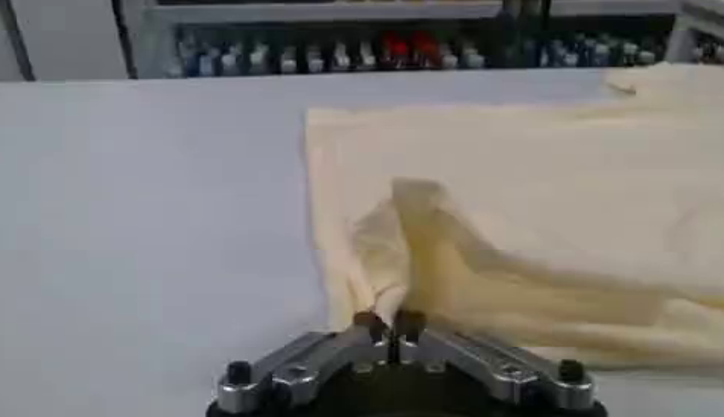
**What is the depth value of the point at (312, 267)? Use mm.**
282 millimeters

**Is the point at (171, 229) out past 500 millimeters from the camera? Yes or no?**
no

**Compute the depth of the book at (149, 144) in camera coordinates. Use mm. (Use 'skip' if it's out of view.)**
skip

